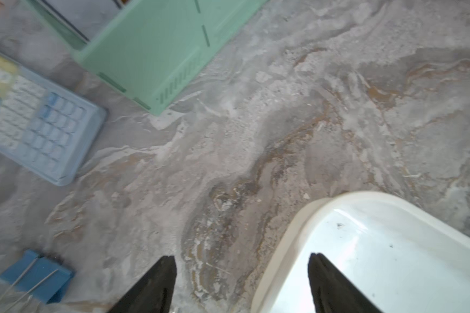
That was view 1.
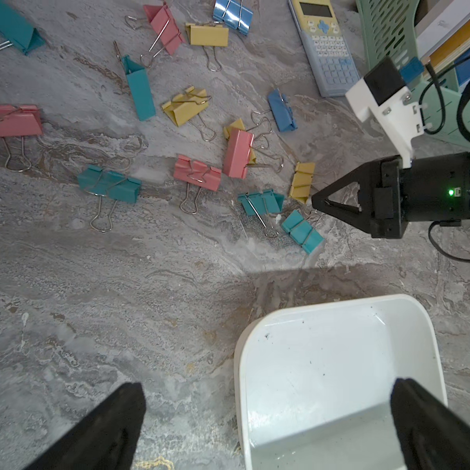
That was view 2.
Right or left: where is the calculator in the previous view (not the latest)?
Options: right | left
left
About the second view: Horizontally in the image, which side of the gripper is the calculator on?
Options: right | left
right
